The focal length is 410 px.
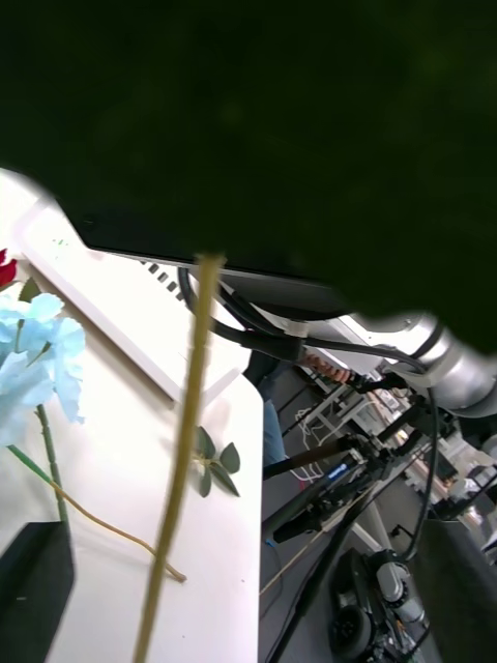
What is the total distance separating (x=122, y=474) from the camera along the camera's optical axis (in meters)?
0.408

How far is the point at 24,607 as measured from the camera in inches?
3.25

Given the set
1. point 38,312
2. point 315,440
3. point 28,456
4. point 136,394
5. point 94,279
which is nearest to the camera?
point 38,312

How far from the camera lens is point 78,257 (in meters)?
0.721

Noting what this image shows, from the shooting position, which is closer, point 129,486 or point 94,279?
point 129,486

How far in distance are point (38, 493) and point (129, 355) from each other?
264mm

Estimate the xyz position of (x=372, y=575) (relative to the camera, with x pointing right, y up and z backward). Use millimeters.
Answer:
(658, -1276, -2103)

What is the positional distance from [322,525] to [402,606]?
1.314 m

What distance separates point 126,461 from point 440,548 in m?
0.386

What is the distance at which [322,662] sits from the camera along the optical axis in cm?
167.9

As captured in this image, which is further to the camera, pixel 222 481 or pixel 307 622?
pixel 307 622

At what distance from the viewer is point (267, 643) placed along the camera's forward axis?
1.495m

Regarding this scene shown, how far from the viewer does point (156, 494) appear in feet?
1.400

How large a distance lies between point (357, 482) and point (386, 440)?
16.5 cm

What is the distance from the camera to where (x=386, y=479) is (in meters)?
1.086

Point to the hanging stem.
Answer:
(181, 456)

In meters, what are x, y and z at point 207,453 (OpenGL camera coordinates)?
(-0.053, -0.167, -0.559)

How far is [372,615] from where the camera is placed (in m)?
1.838
